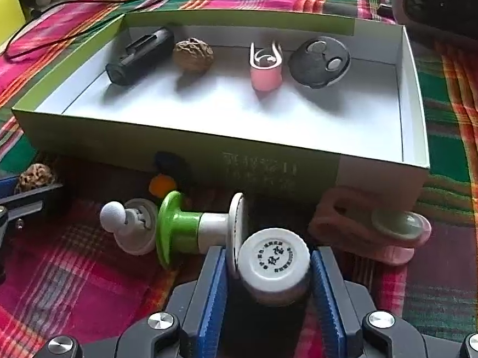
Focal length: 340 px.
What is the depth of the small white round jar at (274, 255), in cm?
12.5
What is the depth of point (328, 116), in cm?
20.1
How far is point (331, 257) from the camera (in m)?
0.111
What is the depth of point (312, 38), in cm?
24.1
